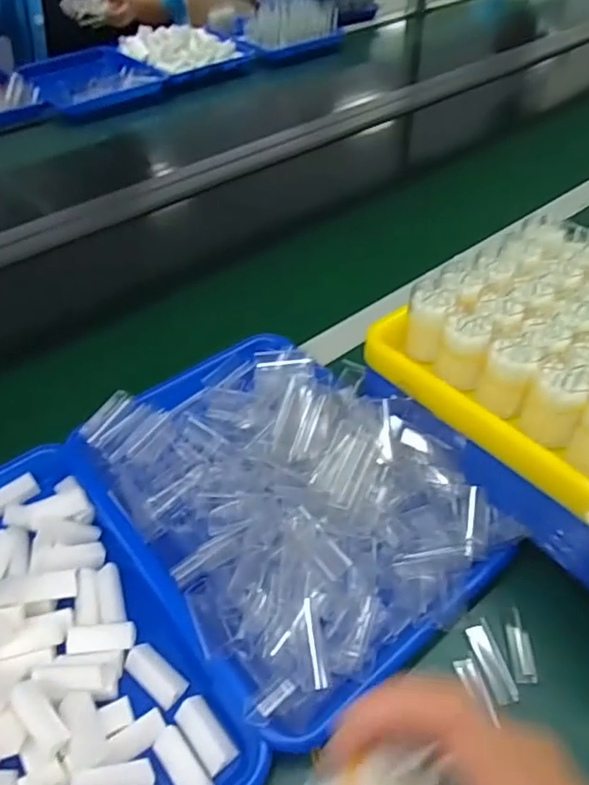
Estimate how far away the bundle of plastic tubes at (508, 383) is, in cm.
44.0
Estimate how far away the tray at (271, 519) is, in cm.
46.8
